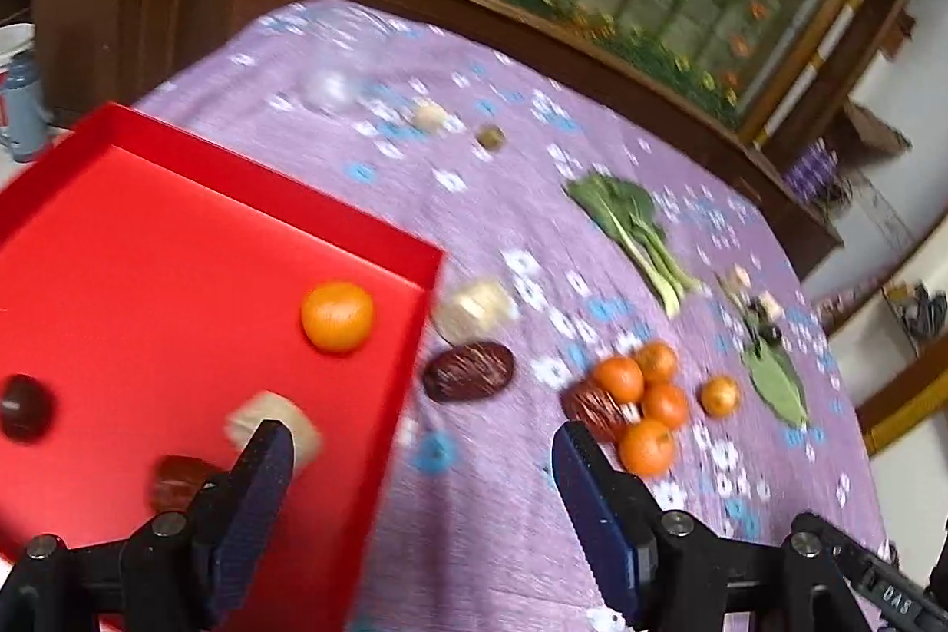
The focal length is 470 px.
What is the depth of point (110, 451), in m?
0.16
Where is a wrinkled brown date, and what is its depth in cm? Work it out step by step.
Location: (465, 373)
Edges: (462, 344), (474, 399)
Apparent size = √((474 − 462)² + (399 − 344)²) = 56 px
Physical size ≈ 2.8 cm
Distance = focal length × physical size ÷ apparent size = 470 × 2.8 ÷ 56 = 23.5 cm
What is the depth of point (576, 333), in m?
0.31
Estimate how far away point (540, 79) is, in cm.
62.7
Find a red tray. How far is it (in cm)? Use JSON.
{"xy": [141, 272], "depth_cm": 21.1}
